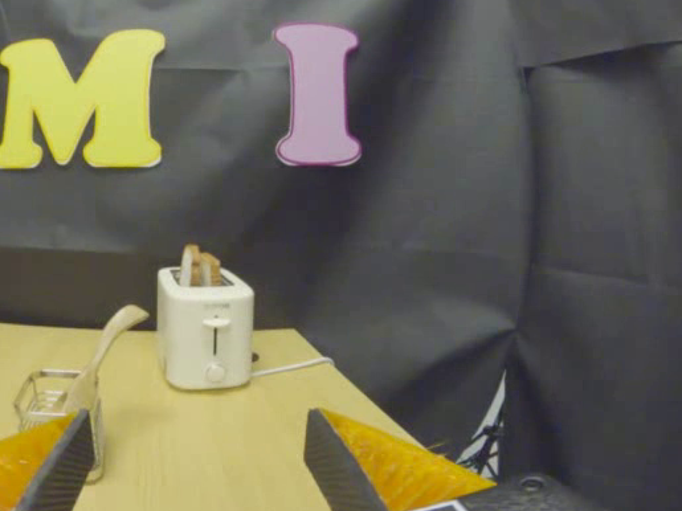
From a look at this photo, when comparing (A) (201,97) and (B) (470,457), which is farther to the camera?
(B) (470,457)

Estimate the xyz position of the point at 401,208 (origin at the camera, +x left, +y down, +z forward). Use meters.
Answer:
(-0.117, -0.098, 0.809)

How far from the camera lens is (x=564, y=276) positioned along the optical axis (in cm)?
73.1

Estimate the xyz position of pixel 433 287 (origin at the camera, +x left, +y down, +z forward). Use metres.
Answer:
(-0.184, 0.068, 0.837)

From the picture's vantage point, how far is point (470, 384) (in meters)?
0.852

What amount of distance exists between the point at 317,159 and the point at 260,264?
23.7cm

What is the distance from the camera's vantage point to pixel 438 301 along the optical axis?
841 millimetres

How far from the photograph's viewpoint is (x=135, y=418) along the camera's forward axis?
1.427 ft

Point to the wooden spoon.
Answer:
(106, 347)

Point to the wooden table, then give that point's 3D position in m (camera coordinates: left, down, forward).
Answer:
[201,486], at (0.110, 0.243, 0.335)

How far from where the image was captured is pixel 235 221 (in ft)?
2.458

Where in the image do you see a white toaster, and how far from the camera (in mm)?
(205,334), 526 mm

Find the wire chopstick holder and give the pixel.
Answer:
(56, 400)

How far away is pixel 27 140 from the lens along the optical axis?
2.062 ft

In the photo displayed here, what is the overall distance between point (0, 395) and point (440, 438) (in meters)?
0.840

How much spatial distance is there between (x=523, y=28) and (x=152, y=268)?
3.092 feet

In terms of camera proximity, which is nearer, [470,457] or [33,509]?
[33,509]

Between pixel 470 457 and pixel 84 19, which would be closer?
pixel 84 19

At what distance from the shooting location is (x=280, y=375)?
63.3 cm

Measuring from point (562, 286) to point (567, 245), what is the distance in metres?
0.082

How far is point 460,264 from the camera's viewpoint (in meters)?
0.831
